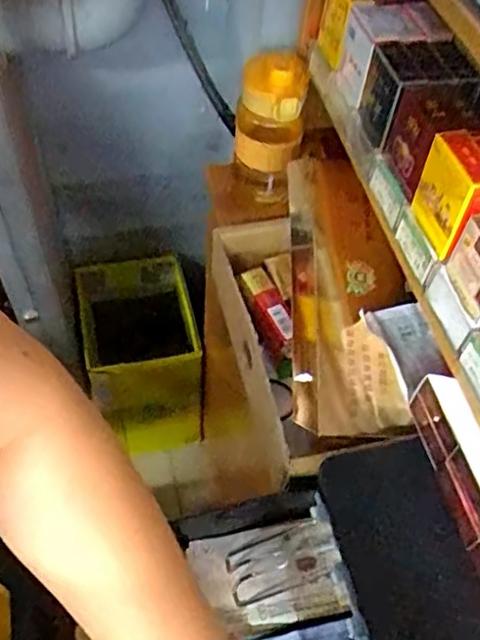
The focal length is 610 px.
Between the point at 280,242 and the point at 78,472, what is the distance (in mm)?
393

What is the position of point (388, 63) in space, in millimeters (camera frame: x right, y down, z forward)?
(116, -201, 475)

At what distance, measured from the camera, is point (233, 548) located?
0.497 meters

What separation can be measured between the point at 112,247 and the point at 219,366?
33.3cm

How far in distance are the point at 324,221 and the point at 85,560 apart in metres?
0.472

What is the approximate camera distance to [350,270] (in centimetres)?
58.1

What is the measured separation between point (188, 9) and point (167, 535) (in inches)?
28.40

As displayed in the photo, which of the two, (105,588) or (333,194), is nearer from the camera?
(105,588)

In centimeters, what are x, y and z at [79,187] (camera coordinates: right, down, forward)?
(-28.7, -23.7, 107.6)

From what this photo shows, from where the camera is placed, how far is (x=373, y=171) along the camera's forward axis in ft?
1.699

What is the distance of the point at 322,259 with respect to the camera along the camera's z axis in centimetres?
64.2

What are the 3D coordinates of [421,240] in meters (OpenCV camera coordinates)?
(0.137, -0.060, 0.461)

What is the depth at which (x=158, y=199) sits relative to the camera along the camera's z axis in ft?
3.599

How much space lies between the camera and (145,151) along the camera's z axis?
0.994m

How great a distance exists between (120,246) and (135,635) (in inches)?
37.94

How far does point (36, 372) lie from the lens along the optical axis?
1.015ft

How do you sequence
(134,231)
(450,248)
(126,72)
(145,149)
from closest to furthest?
(450,248), (126,72), (145,149), (134,231)

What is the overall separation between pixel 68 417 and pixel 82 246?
3.095 ft

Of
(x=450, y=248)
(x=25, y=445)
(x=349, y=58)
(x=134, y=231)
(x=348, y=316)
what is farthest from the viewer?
(x=134, y=231)

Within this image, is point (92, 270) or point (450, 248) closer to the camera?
point (450, 248)

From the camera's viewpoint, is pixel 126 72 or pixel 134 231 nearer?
pixel 126 72

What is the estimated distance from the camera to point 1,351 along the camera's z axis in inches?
11.69

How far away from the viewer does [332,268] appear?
0.629 metres
